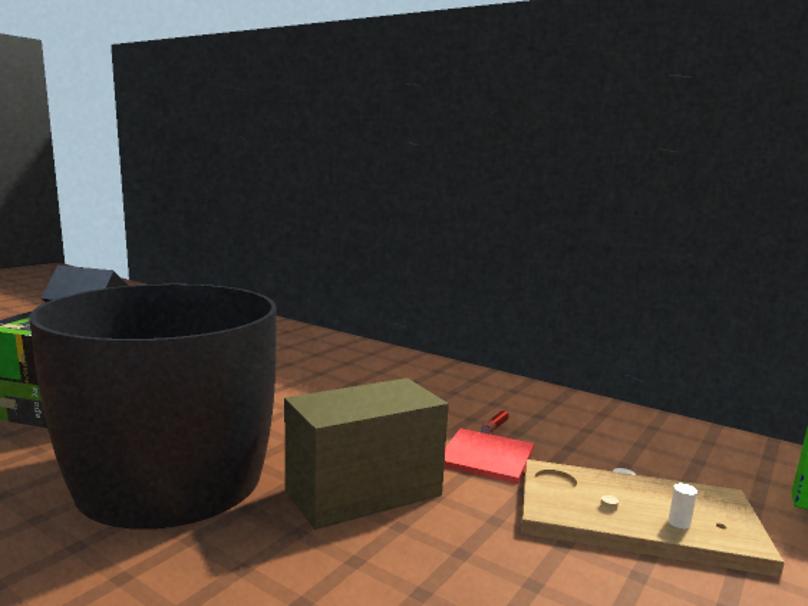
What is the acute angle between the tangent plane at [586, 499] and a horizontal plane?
0 degrees

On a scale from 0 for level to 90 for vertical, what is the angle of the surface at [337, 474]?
90 degrees

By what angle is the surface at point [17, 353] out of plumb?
0 degrees

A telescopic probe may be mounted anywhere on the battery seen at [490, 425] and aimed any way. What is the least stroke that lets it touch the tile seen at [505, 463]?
0.008 m

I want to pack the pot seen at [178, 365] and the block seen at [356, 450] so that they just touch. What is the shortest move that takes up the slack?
0.011 m

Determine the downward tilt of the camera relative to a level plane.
13 degrees

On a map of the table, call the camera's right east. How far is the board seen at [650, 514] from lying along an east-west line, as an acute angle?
12 degrees

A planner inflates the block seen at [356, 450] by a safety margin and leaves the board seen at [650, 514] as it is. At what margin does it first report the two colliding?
0.062 m

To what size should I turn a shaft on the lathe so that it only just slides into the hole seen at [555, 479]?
0.033 m

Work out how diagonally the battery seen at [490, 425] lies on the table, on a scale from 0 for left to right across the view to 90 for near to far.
58 degrees

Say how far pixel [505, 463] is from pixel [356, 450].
0.157 m

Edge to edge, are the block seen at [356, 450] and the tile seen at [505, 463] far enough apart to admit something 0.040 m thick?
nope

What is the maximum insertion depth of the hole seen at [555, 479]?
0.004 m

